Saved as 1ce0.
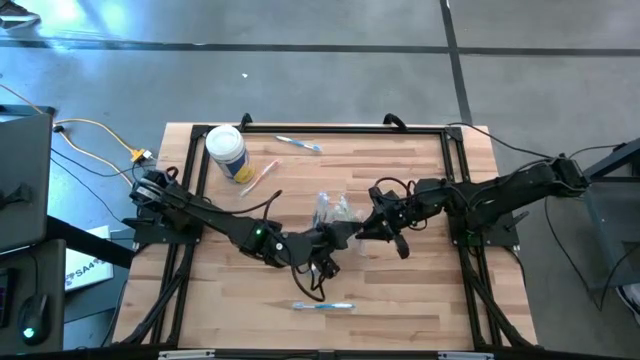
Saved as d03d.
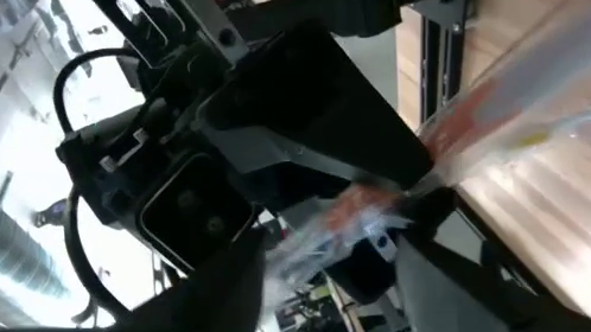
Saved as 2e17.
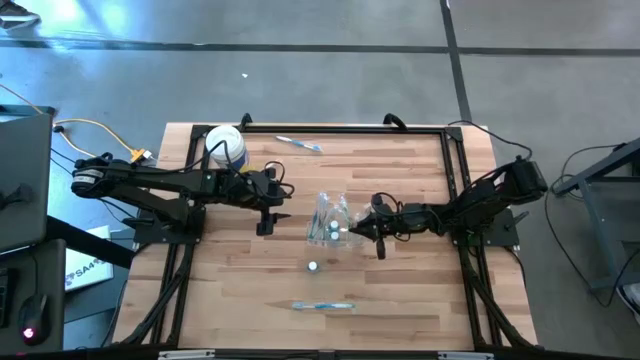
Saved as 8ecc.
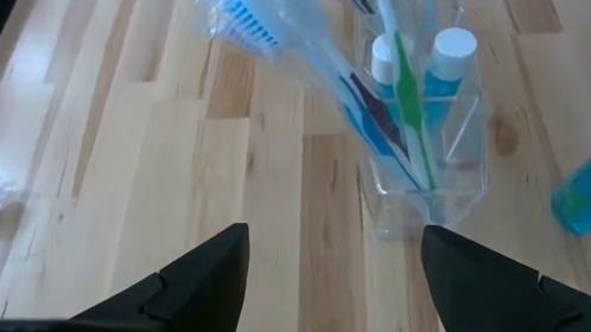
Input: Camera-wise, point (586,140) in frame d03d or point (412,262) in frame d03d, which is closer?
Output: point (412,262) in frame d03d
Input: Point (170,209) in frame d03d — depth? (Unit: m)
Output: 0.166
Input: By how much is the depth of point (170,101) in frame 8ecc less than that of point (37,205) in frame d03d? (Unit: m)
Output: 3.040
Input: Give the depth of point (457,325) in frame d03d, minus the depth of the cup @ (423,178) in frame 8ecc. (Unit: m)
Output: -0.149
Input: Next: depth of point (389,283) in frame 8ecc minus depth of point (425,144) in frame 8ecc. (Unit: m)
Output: 0.038
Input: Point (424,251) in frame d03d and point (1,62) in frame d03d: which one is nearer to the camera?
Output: point (424,251) in frame d03d
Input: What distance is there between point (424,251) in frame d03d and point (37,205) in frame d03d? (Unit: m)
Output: 4.024
